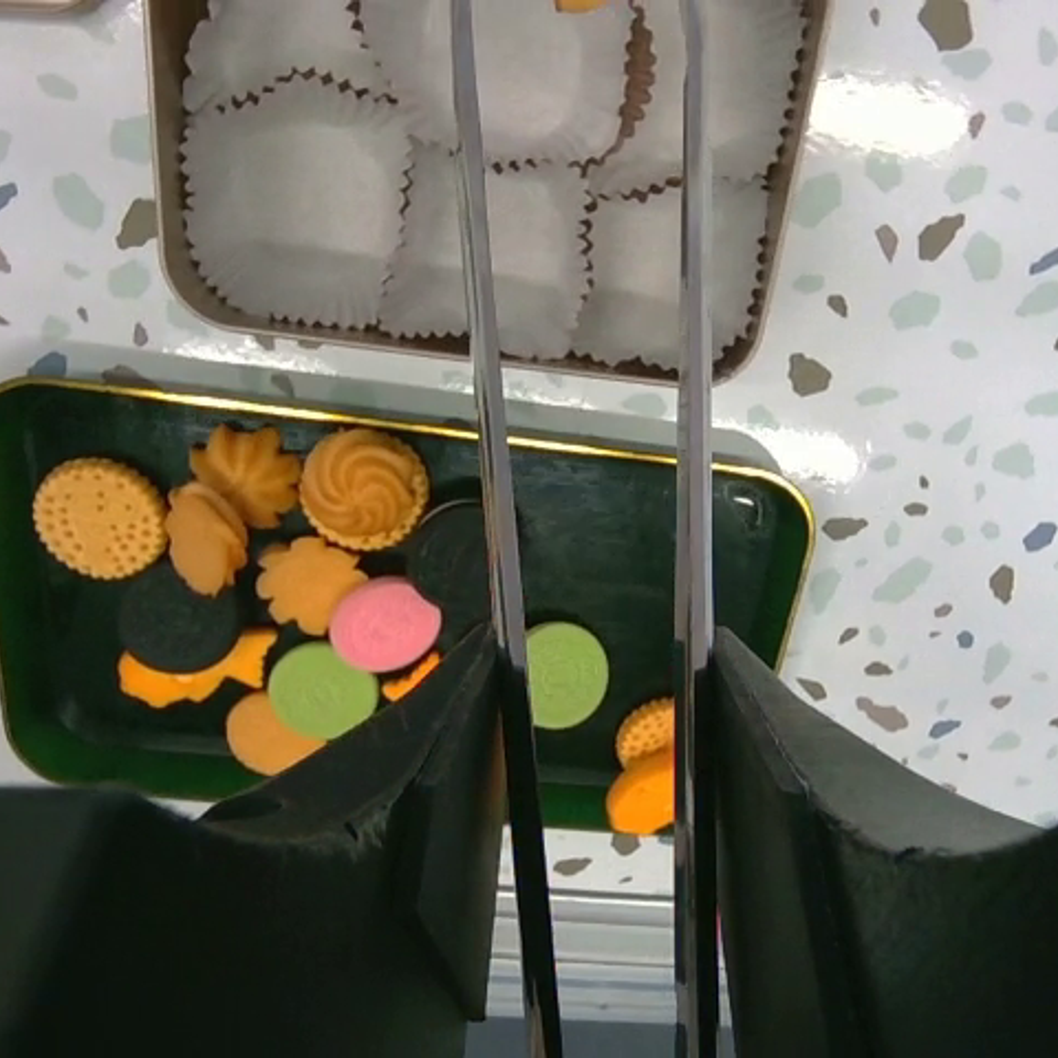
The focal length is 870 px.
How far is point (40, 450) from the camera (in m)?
0.326
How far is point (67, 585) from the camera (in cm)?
34.9
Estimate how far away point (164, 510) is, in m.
0.330
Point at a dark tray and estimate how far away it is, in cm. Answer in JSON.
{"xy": [594, 505], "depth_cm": 35.2}
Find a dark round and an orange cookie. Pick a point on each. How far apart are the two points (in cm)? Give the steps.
Dark round: pixel (179, 629), depth: about 33.1 cm
Orange cookie: pixel (100, 516), depth: about 32.5 cm
Difference in the image plane: about 5.1 cm
Depth difference = 33.1 - 32.5 = 0.6 cm
Straight-line distance = sqrt(difference in the image plane^2 + depth difference^2) = sqrt(5.1^2 + 0.6^2) = 5.1 cm
